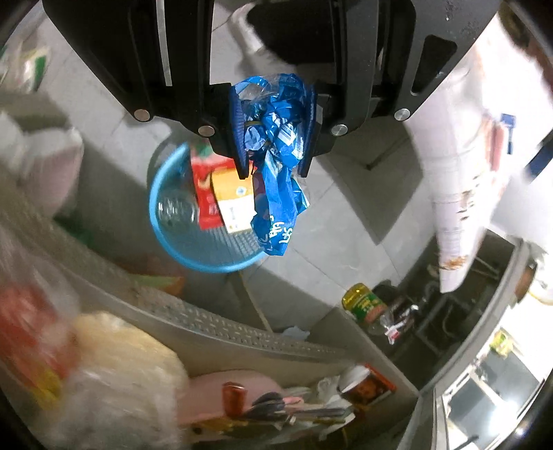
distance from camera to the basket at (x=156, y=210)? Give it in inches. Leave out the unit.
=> 11.5
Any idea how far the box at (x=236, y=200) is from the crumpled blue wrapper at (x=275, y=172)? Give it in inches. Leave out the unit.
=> 10.5
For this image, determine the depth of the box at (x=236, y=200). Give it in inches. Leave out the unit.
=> 14.0
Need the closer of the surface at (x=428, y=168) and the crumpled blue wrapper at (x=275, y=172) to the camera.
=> crumpled blue wrapper at (x=275, y=172)
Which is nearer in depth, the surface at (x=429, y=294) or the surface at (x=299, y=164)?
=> surface at (x=299, y=164)
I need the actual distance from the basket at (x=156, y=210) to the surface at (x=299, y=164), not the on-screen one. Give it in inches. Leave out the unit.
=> 10.5
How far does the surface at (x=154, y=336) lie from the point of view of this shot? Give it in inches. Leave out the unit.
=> 8.1
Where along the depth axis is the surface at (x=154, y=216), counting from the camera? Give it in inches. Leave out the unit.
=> 11.5
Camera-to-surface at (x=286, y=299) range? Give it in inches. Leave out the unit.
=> 31.5
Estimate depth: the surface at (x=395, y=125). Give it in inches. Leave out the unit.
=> 26.9
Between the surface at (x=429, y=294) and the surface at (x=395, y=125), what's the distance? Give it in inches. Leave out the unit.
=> 42.8
